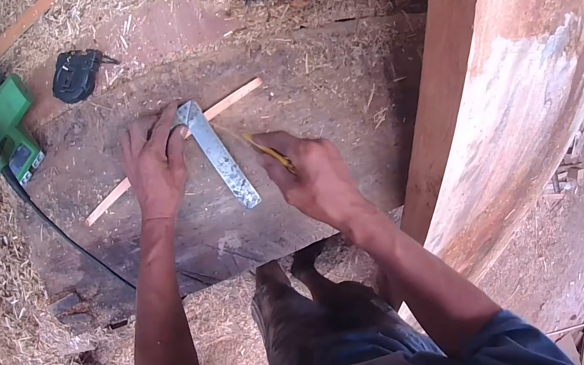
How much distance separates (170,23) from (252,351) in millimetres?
1346

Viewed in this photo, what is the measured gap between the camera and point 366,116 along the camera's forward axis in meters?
0.506

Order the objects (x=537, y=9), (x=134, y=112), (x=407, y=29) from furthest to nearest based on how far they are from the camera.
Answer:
(x=407, y=29) > (x=134, y=112) > (x=537, y=9)

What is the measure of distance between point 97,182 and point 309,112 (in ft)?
1.213

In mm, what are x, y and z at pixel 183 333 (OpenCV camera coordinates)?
(-148, 188, 348)

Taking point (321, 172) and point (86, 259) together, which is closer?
point (321, 172)

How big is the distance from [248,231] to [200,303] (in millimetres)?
803

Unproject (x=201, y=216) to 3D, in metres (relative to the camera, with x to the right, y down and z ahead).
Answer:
(-0.148, 0.053, 0.485)

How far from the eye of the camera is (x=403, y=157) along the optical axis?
1.754ft

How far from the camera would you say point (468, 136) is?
1.139ft

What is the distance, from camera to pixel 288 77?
0.474 metres

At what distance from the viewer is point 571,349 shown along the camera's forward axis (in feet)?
5.331

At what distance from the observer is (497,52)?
26.6 cm

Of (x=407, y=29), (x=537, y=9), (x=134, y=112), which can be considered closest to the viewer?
(x=537, y=9)

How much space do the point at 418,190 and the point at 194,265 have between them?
397 mm

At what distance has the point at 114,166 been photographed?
17.40 inches

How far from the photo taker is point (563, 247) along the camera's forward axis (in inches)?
62.95

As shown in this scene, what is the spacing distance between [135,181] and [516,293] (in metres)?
2.218

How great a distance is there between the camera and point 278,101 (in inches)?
18.81

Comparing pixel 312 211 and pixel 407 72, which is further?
pixel 407 72

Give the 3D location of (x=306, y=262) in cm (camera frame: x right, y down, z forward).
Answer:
(5.5, 33.7, 127.8)

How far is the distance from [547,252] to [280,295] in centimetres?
197.0
